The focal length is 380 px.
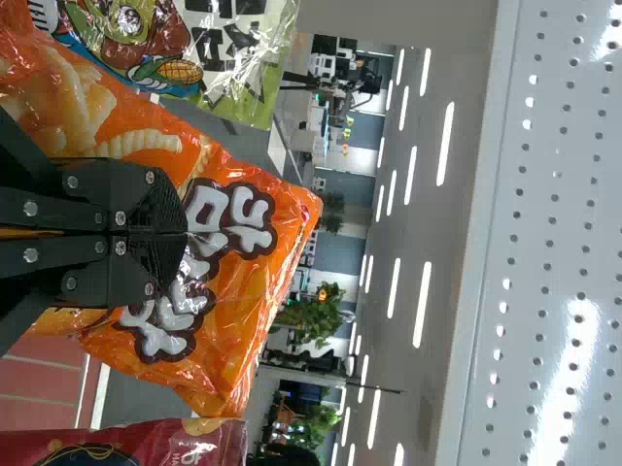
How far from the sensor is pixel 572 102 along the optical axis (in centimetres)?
26.4

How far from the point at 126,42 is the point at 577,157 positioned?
301 mm

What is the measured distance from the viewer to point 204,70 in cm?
25.1

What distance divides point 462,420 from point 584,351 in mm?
96

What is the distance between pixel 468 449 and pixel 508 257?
131 millimetres

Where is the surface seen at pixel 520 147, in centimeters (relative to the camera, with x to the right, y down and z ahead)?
(14.1, -5.8, 26.3)

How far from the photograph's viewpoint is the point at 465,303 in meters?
0.257

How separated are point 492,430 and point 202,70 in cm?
30.8

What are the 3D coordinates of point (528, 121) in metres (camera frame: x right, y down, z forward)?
(0.148, -0.076, 0.264)

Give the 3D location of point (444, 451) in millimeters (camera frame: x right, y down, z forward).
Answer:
(86, 148, 253)

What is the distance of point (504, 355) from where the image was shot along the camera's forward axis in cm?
25.7

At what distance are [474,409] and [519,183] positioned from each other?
0.157 meters

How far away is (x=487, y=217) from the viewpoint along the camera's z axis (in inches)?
10.25

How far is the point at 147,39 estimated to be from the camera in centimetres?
22.8

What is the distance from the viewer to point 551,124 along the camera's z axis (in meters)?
0.263

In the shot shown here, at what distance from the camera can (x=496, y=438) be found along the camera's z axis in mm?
254

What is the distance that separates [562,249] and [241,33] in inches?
10.33

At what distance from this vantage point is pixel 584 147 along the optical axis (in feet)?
0.863
